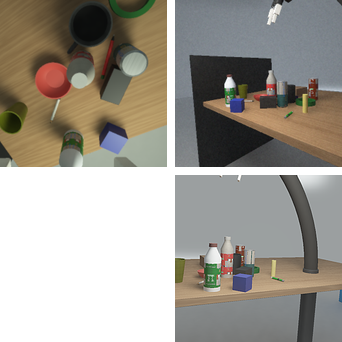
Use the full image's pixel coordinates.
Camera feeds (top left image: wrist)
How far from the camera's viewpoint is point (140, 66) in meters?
0.445

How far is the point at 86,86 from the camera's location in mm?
598

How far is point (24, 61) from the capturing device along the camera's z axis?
58.0cm

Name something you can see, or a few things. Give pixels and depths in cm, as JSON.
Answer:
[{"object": "mug", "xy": [90, 24], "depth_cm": 55.0}, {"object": "block", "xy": [114, 85], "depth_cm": 53.9}, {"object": "bottle", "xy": [81, 68], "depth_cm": 42.1}, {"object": "can", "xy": [130, 59], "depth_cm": 44.2}, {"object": "bowl", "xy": [52, 81], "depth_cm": 59.1}, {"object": "pen", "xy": [107, 57], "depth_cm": 56.7}]

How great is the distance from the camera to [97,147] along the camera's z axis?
0.652m

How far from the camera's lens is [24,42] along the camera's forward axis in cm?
56.6

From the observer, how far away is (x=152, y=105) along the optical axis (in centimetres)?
61.1

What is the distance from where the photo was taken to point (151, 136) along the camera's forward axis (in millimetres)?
1352

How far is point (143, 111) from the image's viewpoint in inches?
24.25
